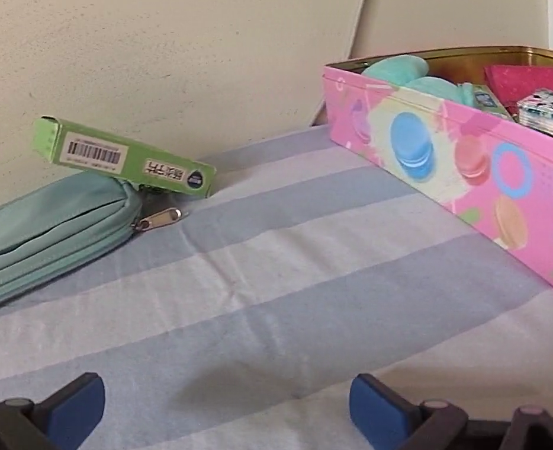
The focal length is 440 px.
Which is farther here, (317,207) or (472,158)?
(317,207)

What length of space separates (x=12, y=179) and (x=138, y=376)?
295 mm

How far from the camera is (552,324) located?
0.172 meters

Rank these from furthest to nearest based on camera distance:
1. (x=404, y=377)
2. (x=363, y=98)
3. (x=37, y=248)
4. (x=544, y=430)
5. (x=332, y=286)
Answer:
1. (x=363, y=98)
2. (x=37, y=248)
3. (x=332, y=286)
4. (x=404, y=377)
5. (x=544, y=430)

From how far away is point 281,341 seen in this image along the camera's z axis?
0.191 meters

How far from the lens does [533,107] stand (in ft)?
0.995

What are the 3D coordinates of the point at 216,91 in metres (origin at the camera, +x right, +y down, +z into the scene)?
(-0.055, -0.131, 0.416)

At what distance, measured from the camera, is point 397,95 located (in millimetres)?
283

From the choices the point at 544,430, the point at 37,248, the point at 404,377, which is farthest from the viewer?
the point at 37,248

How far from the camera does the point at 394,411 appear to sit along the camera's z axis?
0.105 meters

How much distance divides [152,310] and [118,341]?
2.6 cm

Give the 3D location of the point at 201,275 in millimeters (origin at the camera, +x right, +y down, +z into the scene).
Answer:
(-42, 28, 243)

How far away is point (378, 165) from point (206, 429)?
0.251m

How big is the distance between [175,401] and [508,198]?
0.628ft

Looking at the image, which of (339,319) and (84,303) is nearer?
(339,319)

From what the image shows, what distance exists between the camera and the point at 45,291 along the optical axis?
252mm

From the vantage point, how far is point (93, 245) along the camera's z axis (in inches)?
10.85

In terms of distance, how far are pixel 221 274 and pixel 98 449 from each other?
117 mm

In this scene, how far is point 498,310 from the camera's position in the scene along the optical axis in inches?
7.33

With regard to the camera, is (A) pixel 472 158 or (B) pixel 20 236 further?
(B) pixel 20 236

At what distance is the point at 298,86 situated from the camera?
0.444 metres

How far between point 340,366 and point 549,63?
1.600 ft

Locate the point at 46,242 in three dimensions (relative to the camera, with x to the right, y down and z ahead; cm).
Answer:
(-15.1, 0.8, 26.5)
